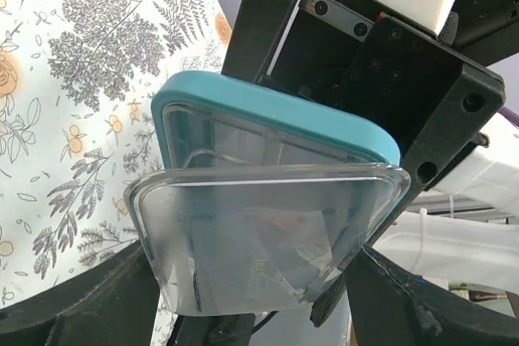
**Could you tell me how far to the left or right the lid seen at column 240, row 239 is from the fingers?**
0.4 cm left

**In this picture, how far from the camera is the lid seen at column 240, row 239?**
Approximately 11.4 cm

